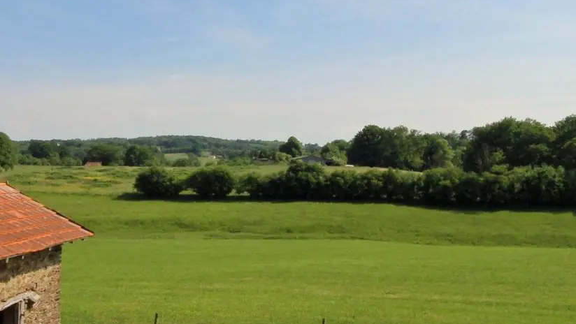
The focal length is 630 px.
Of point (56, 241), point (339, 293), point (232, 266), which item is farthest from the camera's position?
point (232, 266)

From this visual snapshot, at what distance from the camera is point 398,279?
37650 mm

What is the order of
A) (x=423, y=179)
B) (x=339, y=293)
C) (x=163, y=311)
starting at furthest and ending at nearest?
1. (x=423, y=179)
2. (x=339, y=293)
3. (x=163, y=311)

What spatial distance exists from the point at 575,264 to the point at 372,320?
23.8m

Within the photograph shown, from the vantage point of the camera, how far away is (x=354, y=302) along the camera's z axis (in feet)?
102

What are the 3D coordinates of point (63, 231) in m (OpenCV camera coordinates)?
(-7.07, 2.20, 19.49)

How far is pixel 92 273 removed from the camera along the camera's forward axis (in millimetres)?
36822

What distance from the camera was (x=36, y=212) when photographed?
64.3 ft

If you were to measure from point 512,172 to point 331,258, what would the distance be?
41602 mm

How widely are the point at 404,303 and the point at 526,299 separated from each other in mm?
6732

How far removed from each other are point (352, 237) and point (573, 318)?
33.1 m

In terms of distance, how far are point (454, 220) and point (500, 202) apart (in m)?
11.7

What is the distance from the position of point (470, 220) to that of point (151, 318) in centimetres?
4871

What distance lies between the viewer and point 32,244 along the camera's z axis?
17183mm

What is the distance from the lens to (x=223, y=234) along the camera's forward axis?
196ft

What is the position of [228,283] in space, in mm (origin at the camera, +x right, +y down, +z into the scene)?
(-3360, 6907, 35263)

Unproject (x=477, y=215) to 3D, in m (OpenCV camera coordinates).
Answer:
(21.17, 6.05, 70.29)

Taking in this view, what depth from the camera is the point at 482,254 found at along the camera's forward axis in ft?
159

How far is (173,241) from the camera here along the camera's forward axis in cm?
5342

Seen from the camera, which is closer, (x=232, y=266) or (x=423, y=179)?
(x=232, y=266)

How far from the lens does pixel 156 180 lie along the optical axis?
79.5 m

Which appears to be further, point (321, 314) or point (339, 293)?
point (339, 293)
